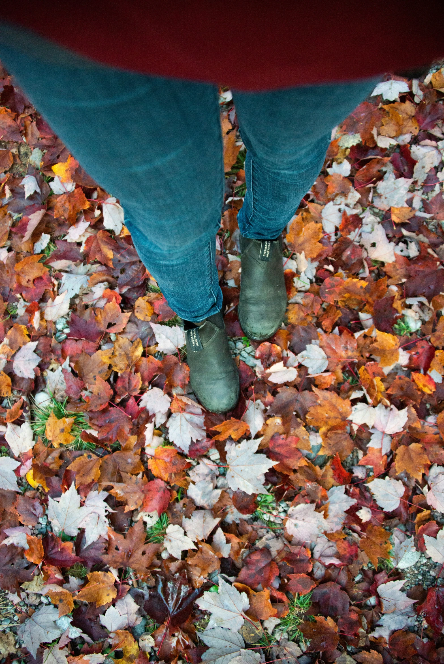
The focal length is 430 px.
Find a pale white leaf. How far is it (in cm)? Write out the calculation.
Position in the image: (95, 516)
Edge pixels: (92, 543), (98, 491)
Size in the image = sqrt((98 - 92)**2 + (543 - 491)**2) = 52 px
Physical size ~ 10.1 cm
Depth = focal length * physical size / size in the image = 430 * 10.1 / 52 = 83.5 cm
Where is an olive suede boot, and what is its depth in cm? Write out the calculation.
Position in the image: (261, 288)
Edge pixels: (261, 340), (262, 240)
Size in the image = sqrt((262 - 261)**2 + (340 - 240)**2) = 100 px
Physical size ~ 20.7 cm
Depth = focal length * physical size / size in the image = 430 * 20.7 / 100 = 89.0 cm
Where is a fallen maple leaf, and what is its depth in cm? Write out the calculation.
Position in the image: (130, 549)
Edge pixels: (108, 548), (158, 550)
Size in the image = sqrt((158 - 108)**2 + (550 - 548)**2) = 50 px
Physical size ~ 9.6 cm
Depth = focal length * physical size / size in the image = 430 * 9.6 / 50 = 82.6 cm
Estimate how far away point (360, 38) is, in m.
0.368
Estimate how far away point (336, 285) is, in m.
0.926
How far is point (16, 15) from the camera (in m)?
0.330
